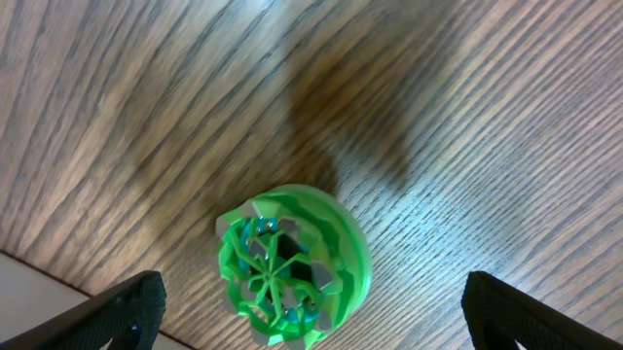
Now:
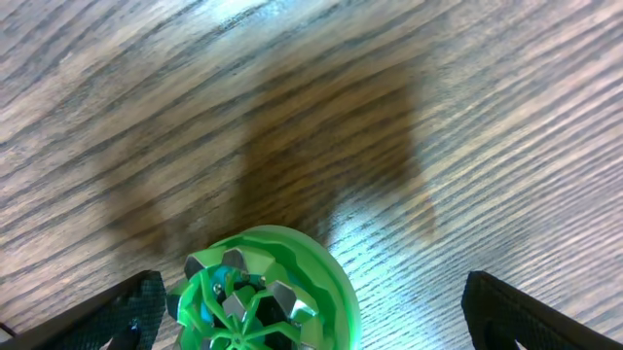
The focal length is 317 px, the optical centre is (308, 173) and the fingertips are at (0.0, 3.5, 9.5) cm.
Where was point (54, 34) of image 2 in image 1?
[89, 85]
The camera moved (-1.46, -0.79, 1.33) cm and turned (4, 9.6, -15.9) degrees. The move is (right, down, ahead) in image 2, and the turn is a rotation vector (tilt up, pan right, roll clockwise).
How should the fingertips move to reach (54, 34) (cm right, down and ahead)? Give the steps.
Match in image 1: (89, 85)
Lens distortion: small, but there's too little parallax to triangulate reliably
Depth by eye ≈ 8.3 cm
Right of the camera = (x - centre x) * depth / focal length = (54 - 308) * 8.3 / 317 = -6.7 cm
Down from the camera = (y - centre y) * depth / focal length = (34 - 173) * 8.3 / 317 = -3.6 cm
From the fingertips = (right, down, depth) - fingertips = (-6.7, -3.6, 8.3) - (0.0, 3.5, 9.5) = (-6.7, -7.1, -1.2) cm
Between the fingers? no
